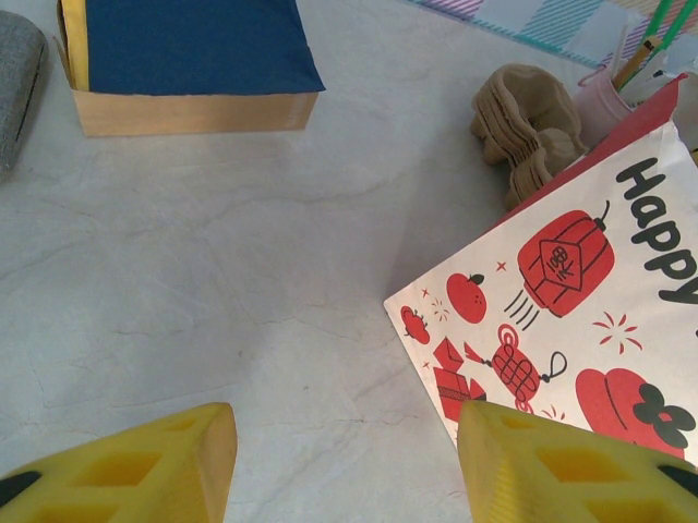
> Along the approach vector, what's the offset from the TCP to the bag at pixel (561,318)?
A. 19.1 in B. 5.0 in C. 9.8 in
B. 5.0 in
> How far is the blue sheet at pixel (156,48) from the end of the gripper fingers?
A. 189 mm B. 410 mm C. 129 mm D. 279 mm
B. 410 mm
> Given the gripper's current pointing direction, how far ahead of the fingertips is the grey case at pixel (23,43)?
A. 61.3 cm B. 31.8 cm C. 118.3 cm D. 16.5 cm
B. 31.8 cm
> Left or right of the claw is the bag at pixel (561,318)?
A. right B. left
A. right
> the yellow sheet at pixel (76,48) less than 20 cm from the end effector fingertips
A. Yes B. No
B. No
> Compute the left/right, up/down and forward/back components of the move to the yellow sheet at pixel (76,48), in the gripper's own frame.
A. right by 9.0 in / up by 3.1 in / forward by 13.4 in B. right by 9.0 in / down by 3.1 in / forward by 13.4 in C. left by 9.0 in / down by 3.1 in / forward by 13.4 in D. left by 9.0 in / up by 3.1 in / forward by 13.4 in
D. left by 9.0 in / up by 3.1 in / forward by 13.4 in
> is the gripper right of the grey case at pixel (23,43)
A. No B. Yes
B. Yes
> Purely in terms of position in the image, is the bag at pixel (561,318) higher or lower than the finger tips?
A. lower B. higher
B. higher
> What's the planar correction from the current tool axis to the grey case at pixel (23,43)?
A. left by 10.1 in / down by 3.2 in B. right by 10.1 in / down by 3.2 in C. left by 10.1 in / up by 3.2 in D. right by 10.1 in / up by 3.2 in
C. left by 10.1 in / up by 3.2 in
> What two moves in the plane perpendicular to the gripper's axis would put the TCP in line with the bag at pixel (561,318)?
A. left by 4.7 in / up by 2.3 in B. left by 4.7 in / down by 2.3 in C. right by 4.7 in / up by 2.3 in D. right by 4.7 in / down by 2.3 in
D. right by 4.7 in / down by 2.3 in
